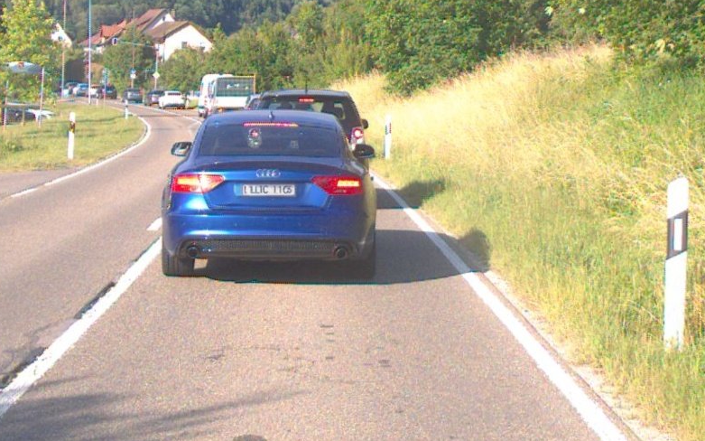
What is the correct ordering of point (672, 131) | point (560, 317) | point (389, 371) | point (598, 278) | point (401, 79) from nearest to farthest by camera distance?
point (389, 371), point (560, 317), point (598, 278), point (672, 131), point (401, 79)

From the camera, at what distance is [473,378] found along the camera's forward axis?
323 inches

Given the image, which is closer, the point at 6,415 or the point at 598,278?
the point at 6,415

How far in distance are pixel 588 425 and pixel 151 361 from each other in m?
2.73

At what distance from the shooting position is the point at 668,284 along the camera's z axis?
997cm

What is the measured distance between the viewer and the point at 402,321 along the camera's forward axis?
10.1 m

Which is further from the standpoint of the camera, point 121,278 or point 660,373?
point 121,278

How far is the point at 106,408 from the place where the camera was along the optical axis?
24.4ft

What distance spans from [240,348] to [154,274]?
381 cm

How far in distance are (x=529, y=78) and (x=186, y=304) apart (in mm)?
33586

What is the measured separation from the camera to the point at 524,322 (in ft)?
33.5

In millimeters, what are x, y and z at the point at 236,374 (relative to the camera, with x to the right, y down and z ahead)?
(-644, 811, 8224)

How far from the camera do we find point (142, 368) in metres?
8.39

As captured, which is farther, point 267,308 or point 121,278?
point 121,278

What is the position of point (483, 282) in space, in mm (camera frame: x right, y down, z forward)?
(1109, 493, 12434)

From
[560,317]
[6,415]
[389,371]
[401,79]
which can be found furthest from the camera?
[401,79]

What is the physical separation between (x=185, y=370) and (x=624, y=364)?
2477mm

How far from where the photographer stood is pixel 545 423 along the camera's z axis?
23.2ft

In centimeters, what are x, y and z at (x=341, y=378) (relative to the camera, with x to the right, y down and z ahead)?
(-6, 82, 807)

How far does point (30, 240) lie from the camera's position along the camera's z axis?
50.3ft

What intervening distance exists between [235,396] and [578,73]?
33.4 metres

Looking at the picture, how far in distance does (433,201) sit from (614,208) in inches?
143

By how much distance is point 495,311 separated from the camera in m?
10.7
